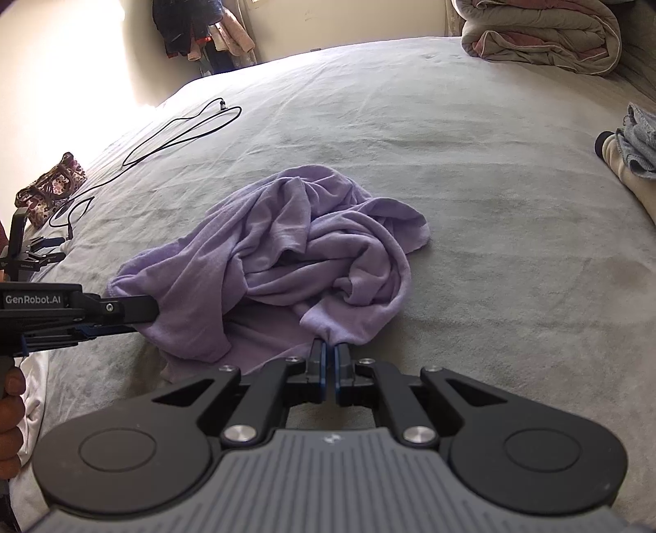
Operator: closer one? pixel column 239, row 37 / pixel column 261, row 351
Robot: Pixel column 261, row 351.
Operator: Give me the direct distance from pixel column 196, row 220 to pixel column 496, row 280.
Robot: 30.5 cm.
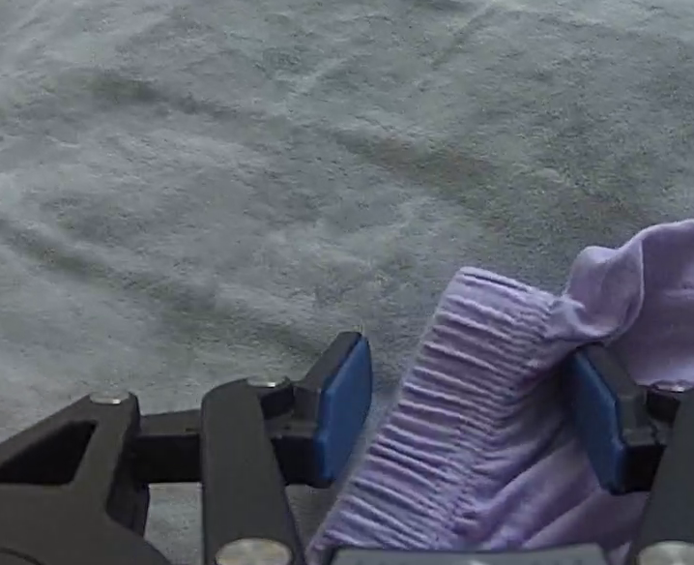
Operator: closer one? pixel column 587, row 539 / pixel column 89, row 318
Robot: Pixel column 587, row 539.
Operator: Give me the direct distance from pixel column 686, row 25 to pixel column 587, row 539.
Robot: 15.4 cm.
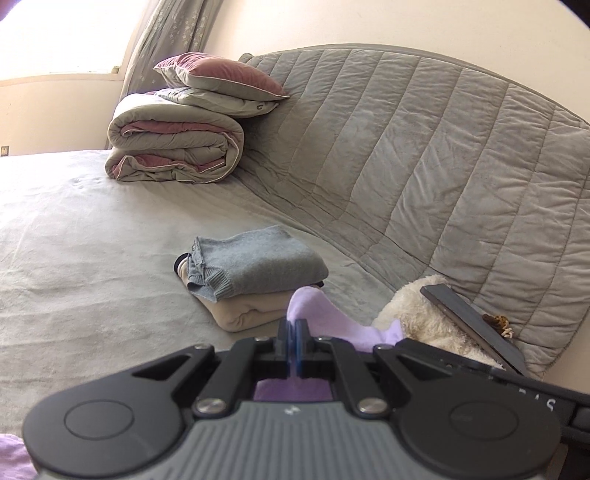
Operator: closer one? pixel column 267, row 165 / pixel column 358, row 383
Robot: Pixel column 358, row 383.
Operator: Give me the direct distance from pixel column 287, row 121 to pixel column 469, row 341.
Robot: 90.8 cm.
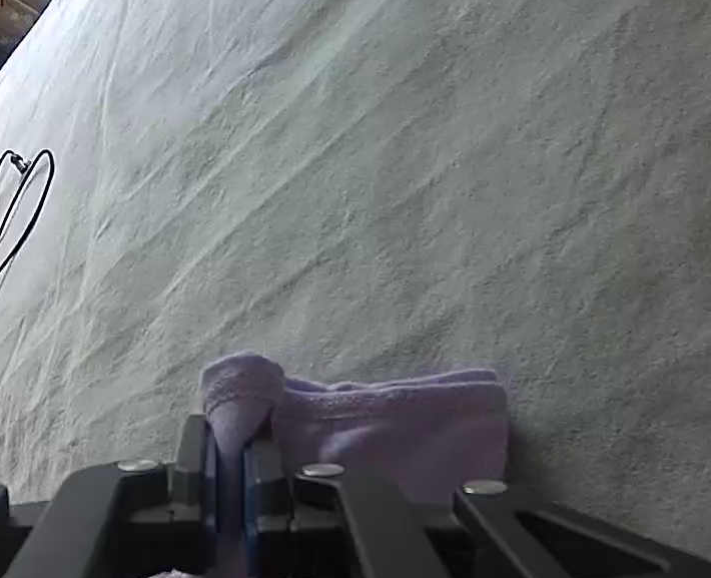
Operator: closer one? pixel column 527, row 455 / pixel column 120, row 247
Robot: Pixel column 527, row 455.
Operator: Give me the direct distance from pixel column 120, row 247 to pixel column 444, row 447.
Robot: 38.3 cm.
